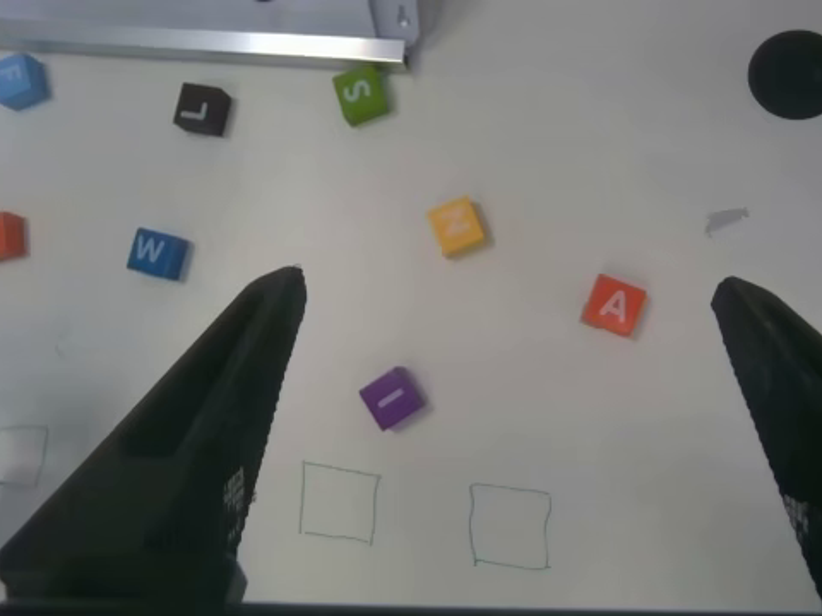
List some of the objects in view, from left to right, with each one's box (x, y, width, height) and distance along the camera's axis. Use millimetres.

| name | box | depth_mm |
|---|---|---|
| blue letter cube | [127, 228, 61, 53] | 371 |
| black letter cube | [173, 84, 58, 53] | 376 |
| green letter cube | [334, 67, 55, 60] | 363 |
| purple letter cube | [360, 366, 65, 65] | 344 |
| yellow letter cube | [428, 197, 57, 60] | 349 |

